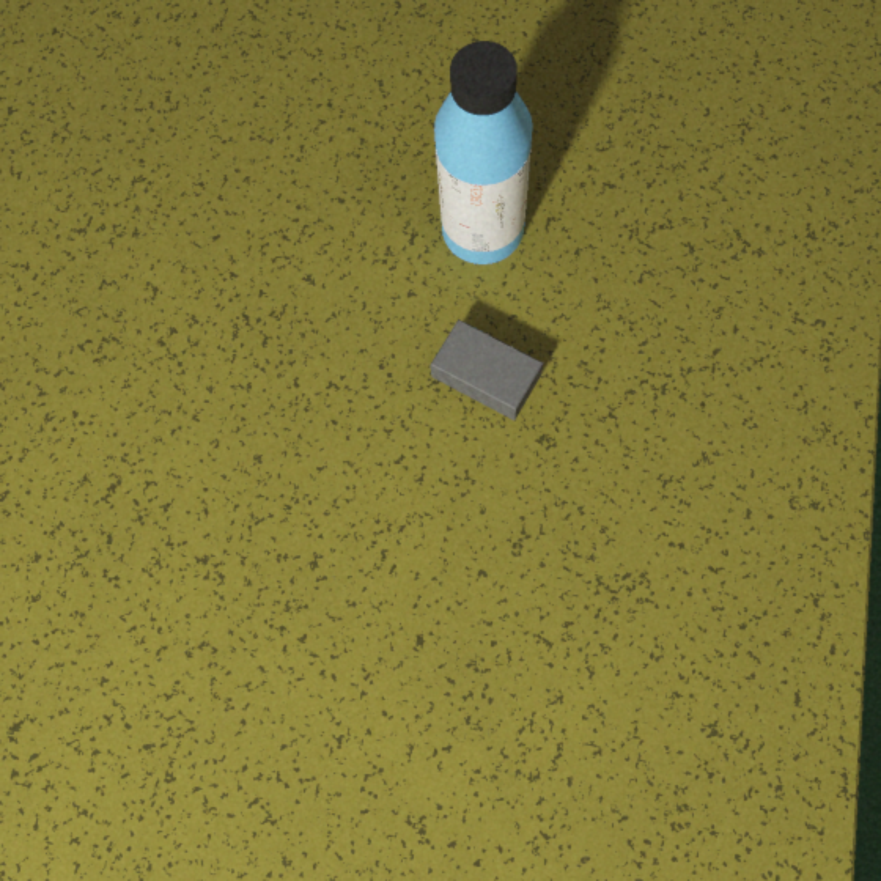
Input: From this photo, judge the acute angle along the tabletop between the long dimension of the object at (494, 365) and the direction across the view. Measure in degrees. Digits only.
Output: 30
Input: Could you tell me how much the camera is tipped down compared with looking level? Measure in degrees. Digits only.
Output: 73
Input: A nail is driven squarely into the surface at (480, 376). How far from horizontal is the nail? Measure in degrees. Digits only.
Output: 90
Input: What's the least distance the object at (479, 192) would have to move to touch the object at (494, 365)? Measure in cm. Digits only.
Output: 4.4
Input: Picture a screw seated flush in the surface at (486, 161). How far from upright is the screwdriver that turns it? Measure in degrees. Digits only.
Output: 70
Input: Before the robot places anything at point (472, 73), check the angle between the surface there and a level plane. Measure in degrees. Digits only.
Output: 0
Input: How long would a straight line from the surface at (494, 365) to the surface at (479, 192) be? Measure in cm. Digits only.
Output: 9.1
